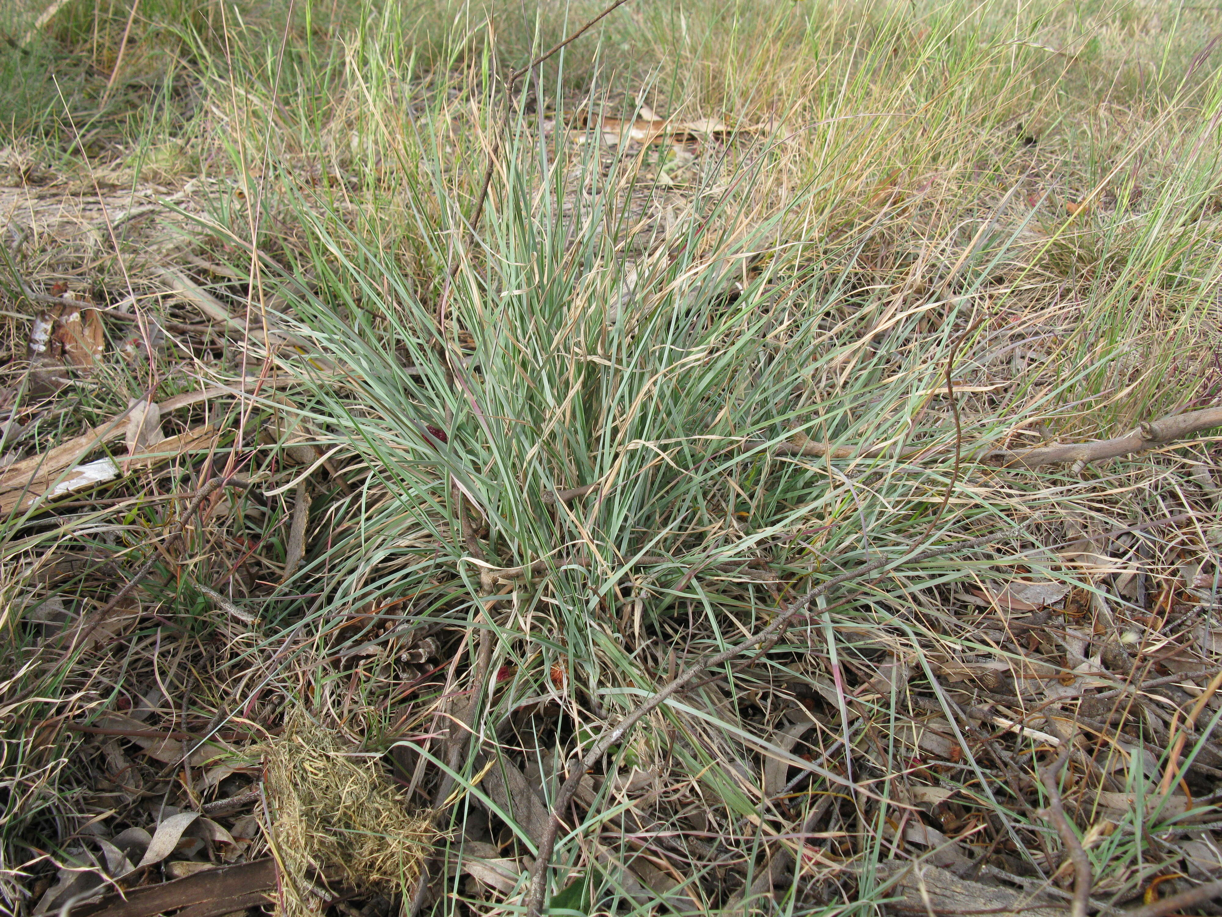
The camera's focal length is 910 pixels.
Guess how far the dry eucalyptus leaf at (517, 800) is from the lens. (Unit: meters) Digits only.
0.599

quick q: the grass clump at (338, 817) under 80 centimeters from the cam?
Yes

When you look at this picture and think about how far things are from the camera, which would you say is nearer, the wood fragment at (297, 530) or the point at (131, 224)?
wood fragment at (297, 530)

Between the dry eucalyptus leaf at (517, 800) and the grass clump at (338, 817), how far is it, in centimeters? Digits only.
11.5

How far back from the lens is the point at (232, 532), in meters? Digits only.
0.697

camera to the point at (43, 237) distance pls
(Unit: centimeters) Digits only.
86.3

